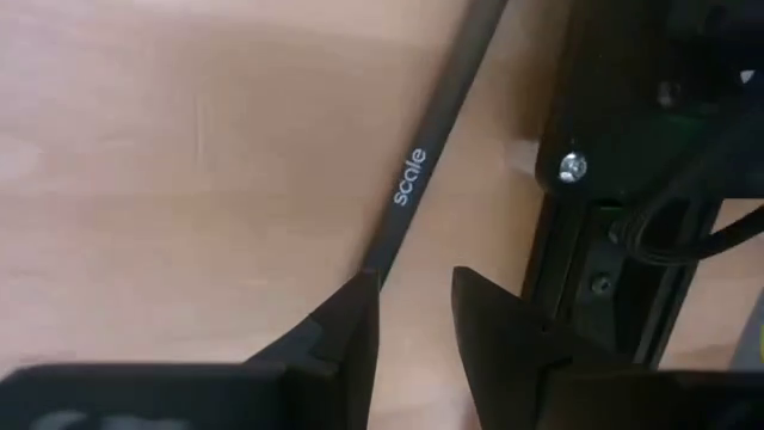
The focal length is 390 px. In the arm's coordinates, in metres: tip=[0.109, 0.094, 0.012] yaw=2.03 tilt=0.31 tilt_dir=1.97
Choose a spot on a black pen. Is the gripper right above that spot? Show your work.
Black pen: pixel (426, 161)
Spot straight below the gripper: (394, 247)
Error right in the image ≈ 0.011 m
Error up in the image ≈ 0.028 m
Image right, in the arm's axes = (cos(yaw), sin(yaw)) = (cos(2.03), sin(2.03)) = (-0.443, 0.896)
Image up, in the arm's axes = (-sin(yaw), cos(yaw)) = (-0.896, -0.443)
Move = error right × image right + error up × image up = 0.011 × (-0.443, 0.896) + 0.028 × (-0.896, -0.443) = (-0.030, -0.003) m
Goal = tip + move = (0.109, 0.094) + (-0.030, -0.003) = (0.079, 0.091) m
Distance to move = √((-0.030)² + (-0.003)²) = 0.030 m
Lined up (within 0.02 m)? 0.030 ≥ 0.02, so no
